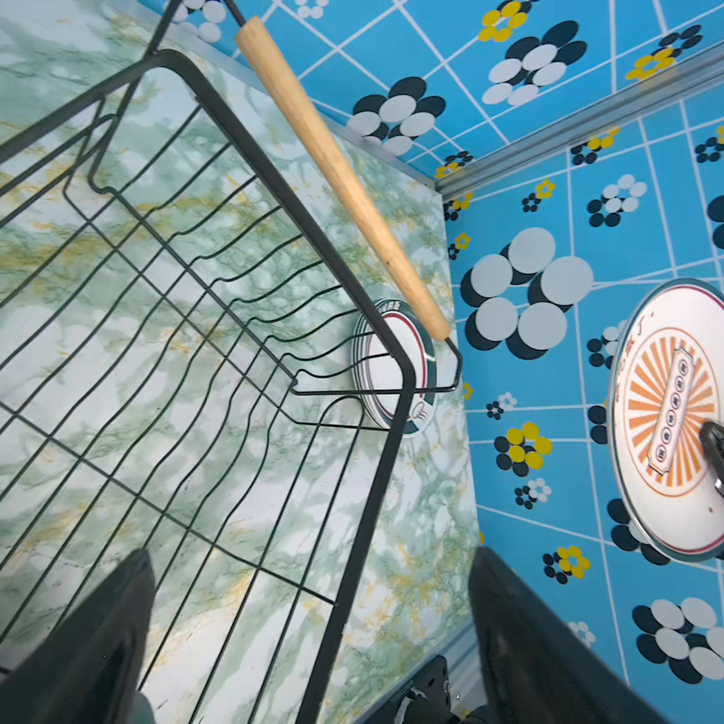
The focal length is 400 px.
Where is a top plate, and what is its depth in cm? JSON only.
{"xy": [688, 378], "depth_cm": 28.9}
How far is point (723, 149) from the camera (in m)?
0.56
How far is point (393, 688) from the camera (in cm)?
51.6
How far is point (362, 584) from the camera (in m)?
0.50
